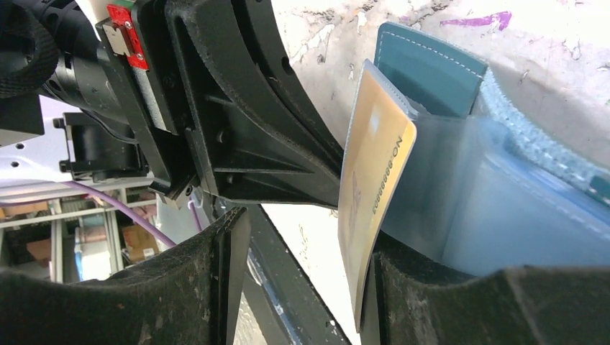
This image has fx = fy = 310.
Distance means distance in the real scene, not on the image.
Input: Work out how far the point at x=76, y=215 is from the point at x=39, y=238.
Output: Around 37.0 centimeters
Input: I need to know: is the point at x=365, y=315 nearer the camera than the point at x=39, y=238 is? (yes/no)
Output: Yes
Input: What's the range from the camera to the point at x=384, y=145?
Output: Around 9.0 centimeters
